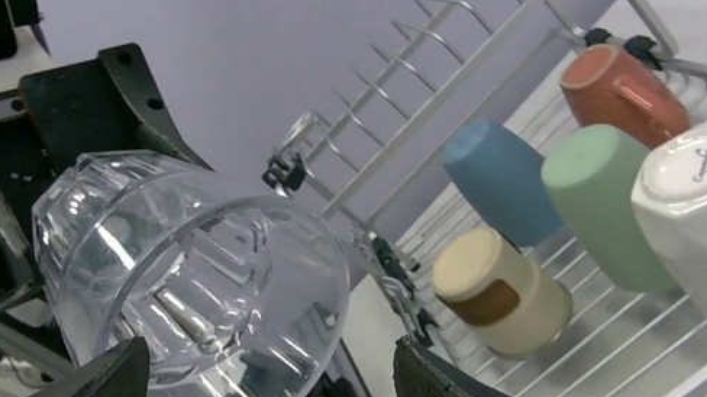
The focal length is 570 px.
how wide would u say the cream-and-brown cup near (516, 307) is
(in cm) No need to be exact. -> roughly 6 cm
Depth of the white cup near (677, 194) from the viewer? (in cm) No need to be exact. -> roughly 28 cm
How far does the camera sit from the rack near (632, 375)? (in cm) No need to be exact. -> roughly 41 cm
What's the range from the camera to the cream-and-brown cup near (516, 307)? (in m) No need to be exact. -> roughly 0.41 m
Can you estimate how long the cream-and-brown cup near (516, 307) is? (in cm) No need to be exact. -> roughly 10 cm
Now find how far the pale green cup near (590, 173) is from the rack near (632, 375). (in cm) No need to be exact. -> roughly 16 cm
